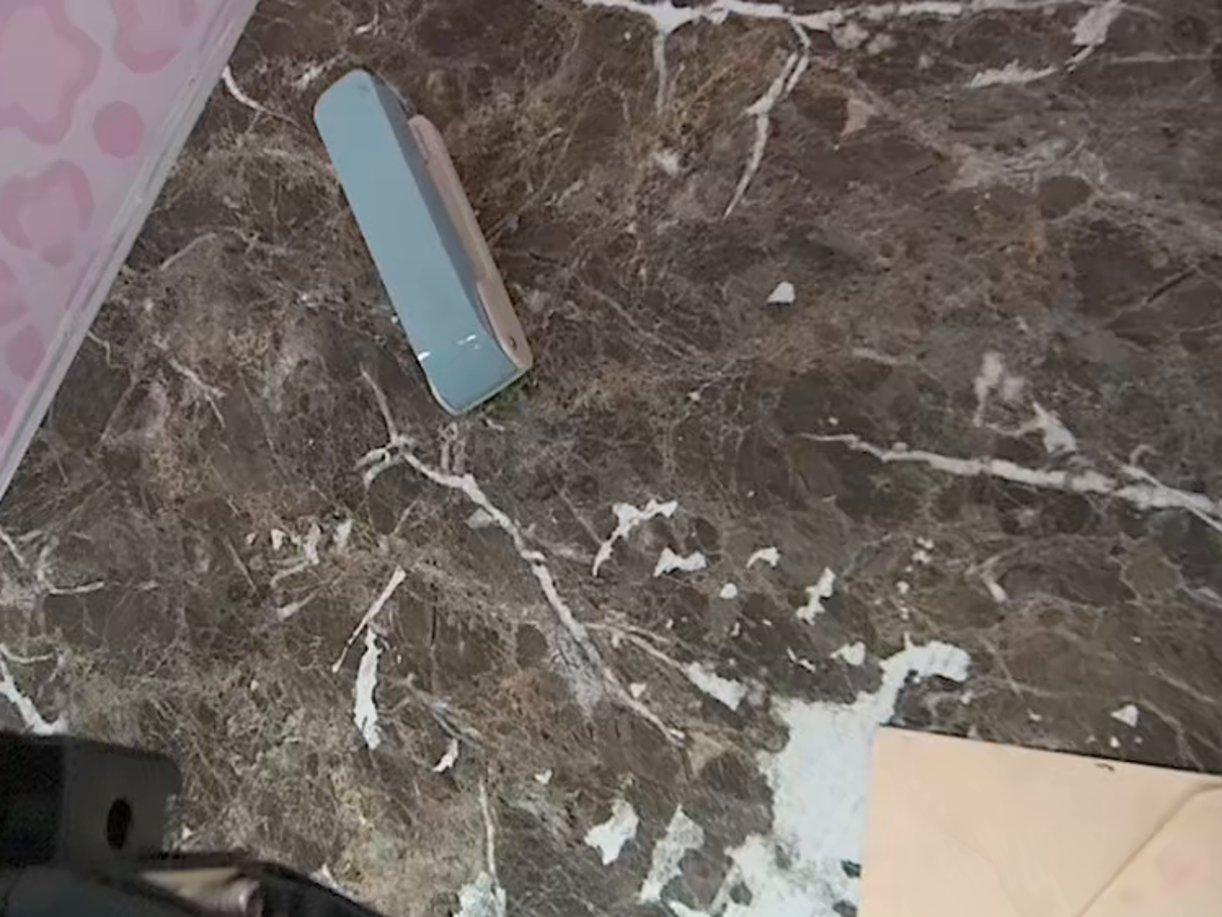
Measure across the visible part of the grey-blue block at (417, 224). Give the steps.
Real size ≈ 15.2 cm
Edges: (353, 72), (491, 397)
Size in the image = √((491 - 353)² + (397 - 72)²) = 353 px
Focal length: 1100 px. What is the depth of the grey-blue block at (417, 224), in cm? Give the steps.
Distance = focal length · real size / size in the image = 1100 · 15.2 / 353 = 47.4 cm
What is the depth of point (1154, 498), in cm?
36.7
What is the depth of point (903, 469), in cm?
40.8
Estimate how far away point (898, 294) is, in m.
0.422
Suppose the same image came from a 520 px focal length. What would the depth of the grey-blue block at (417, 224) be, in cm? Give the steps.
Distance = focal length · real size / size in the image = 520 · 15.2 / 353 = 22.4 cm
